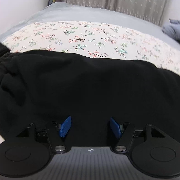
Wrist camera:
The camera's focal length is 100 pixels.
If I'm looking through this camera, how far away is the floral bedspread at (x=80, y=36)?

Maybe 31.8 centimetres.

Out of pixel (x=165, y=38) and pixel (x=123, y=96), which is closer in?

Pixel (x=123, y=96) is the nearer one.

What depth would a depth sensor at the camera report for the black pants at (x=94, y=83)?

It's 16.7 centimetres away.

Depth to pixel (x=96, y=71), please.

The camera is 17.1 centimetres from pixel (x=96, y=71).

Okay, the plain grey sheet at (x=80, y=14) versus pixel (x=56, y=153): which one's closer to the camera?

That would be pixel (x=56, y=153).

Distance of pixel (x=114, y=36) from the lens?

It's 35.0 centimetres away.

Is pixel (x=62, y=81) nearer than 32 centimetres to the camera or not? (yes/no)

Yes.

